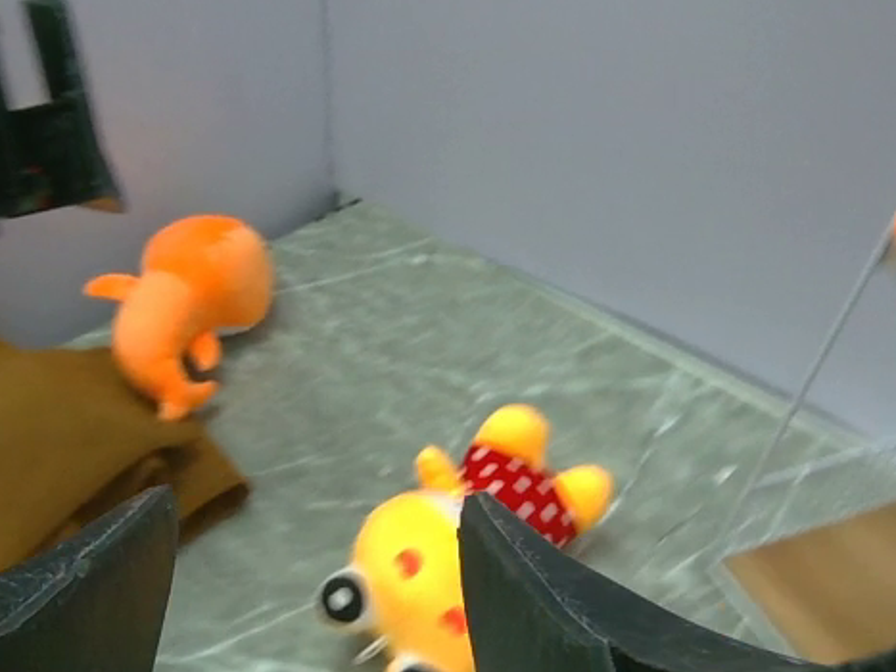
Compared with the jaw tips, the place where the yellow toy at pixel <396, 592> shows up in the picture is lower.
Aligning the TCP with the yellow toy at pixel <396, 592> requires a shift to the right.
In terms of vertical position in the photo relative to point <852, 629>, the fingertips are further up.
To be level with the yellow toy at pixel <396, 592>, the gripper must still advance 4.3 inches.
